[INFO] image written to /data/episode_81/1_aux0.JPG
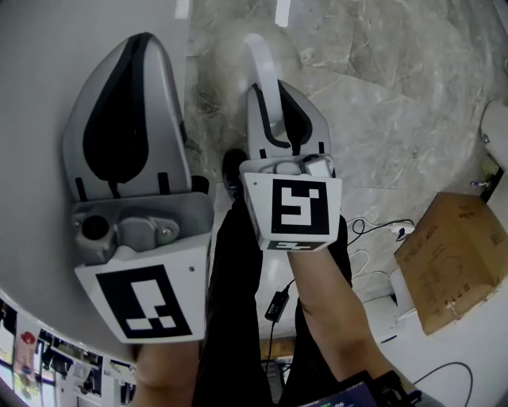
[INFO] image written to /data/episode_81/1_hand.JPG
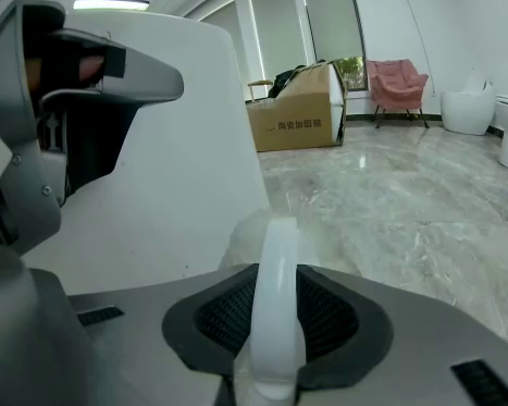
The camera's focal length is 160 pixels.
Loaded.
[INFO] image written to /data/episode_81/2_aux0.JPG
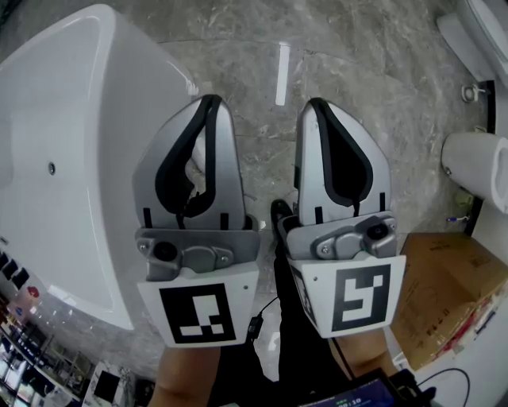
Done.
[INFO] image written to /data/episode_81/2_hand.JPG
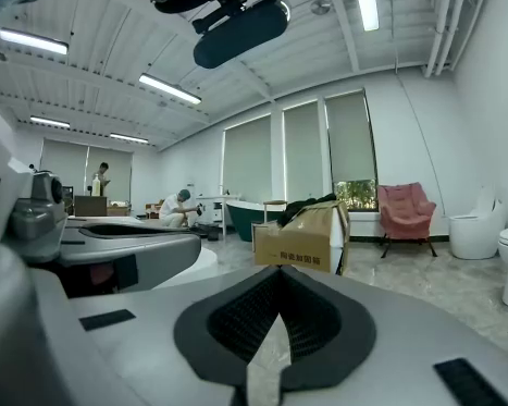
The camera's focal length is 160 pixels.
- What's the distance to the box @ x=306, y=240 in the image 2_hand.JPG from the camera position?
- The picture puts the box @ x=306, y=240 in the image 2_hand.JPG at a depth of 1.27 m.
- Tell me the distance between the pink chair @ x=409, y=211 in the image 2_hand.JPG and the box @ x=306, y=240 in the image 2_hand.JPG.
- The box @ x=306, y=240 in the image 2_hand.JPG lies at a distance from the pink chair @ x=409, y=211 in the image 2_hand.JPG of about 1.55 m.
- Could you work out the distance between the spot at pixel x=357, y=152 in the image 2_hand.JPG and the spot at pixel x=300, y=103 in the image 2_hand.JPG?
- A straight line from the spot at pixel x=357, y=152 in the image 2_hand.JPG to the spot at pixel x=300, y=103 in the image 2_hand.JPG would be 1.49 m long.
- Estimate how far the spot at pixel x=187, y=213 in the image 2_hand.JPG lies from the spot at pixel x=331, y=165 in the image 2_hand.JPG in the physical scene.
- The spot at pixel x=331, y=165 in the image 2_hand.JPG and the spot at pixel x=187, y=213 in the image 2_hand.JPG sit about 2.93 m from each other.
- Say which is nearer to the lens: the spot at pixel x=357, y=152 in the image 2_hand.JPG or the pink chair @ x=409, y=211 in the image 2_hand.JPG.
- Checking the spot at pixel x=357, y=152 in the image 2_hand.JPG against the pink chair @ x=409, y=211 in the image 2_hand.JPG, the one with less depth is the pink chair @ x=409, y=211 in the image 2_hand.JPG.
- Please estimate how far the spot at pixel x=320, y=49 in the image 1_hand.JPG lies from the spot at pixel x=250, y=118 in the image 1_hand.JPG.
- From the spot at pixel x=320, y=49 in the image 1_hand.JPG to the spot at pixel x=250, y=118 in the image 1_hand.JPG it is 1.88 m.
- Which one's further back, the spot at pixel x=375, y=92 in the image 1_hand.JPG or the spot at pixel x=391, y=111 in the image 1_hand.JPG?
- Of the spot at pixel x=375, y=92 in the image 1_hand.JPG and the spot at pixel x=391, y=111 in the image 1_hand.JPG, the camera is farther from the spot at pixel x=391, y=111 in the image 1_hand.JPG.
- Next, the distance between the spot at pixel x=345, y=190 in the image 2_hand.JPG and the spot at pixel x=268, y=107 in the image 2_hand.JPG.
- Taking depth into account, the spot at pixel x=345, y=190 in the image 2_hand.JPG and the spot at pixel x=268, y=107 in the image 2_hand.JPG are 2.37 m apart.
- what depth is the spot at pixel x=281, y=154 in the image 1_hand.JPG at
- The distance between the lens and the spot at pixel x=281, y=154 in the image 1_hand.JPG is 1.33 m.
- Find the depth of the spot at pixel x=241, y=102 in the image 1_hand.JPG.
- The spot at pixel x=241, y=102 in the image 1_hand.JPG sits 0.30 m from the camera.
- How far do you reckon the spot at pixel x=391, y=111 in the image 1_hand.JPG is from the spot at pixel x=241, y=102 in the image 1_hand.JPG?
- The distance of the spot at pixel x=391, y=111 in the image 1_hand.JPG from the spot at pixel x=241, y=102 in the image 1_hand.JPG is about 2.55 m.
